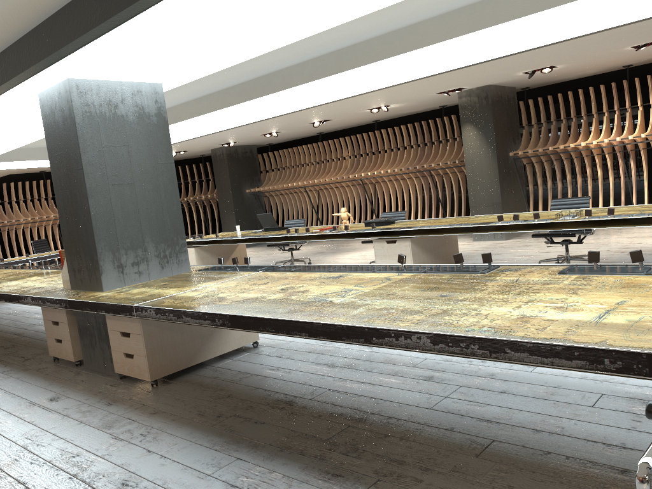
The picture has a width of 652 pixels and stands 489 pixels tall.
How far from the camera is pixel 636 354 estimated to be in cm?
177

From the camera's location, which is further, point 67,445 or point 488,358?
point 67,445

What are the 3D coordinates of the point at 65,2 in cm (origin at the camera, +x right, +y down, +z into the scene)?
(-168, -150, 365)

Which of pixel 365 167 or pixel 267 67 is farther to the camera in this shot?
pixel 365 167

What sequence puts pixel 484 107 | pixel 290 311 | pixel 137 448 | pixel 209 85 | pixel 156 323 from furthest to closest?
pixel 484 107 → pixel 209 85 → pixel 156 323 → pixel 137 448 → pixel 290 311

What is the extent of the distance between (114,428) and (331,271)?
1.81m

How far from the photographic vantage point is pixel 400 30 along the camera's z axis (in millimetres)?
5347

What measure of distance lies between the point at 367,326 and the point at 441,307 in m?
0.43

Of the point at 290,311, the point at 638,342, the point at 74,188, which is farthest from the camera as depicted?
the point at 74,188

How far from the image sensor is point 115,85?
4935mm

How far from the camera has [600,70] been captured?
32.7 feet

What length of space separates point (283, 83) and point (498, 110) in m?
5.18

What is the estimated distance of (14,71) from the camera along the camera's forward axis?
14.4ft

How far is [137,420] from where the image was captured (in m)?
3.77

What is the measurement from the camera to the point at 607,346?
1.87m

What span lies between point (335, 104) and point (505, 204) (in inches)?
140

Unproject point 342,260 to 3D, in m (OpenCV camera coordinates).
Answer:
(0.30, 0.47, 10.38)

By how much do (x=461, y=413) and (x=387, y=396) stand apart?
0.54 meters

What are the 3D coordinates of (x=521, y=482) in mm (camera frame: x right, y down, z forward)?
(852, 1080, 2457)

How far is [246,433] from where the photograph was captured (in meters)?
3.35

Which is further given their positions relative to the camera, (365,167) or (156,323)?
(365,167)

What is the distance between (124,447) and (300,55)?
13.6ft

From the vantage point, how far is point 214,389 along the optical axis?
165 inches
